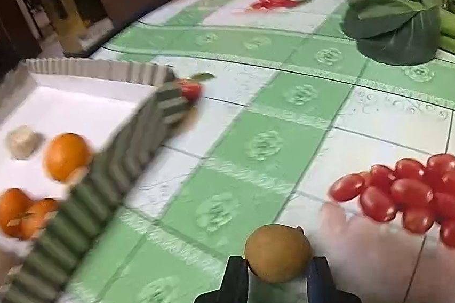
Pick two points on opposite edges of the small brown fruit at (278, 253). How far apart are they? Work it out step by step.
True size: about 2.4 cm
Edge pixels: (265, 225), (290, 279)
Apparent size = sqrt((290 - 265)^2 + (279 - 225)^2) = 60 px
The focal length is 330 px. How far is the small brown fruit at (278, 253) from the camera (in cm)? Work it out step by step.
Distance from the camera = focal length * true size / apparent size = 330 * 2.4 / 60 = 13.2 cm
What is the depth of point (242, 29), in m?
0.290
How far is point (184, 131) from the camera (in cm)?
20.5
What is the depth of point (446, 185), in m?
0.149
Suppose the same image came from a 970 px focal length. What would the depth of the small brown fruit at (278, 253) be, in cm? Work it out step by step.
Distance from the camera = focal length * true size / apparent size = 970 * 2.4 / 60 = 38.8 cm
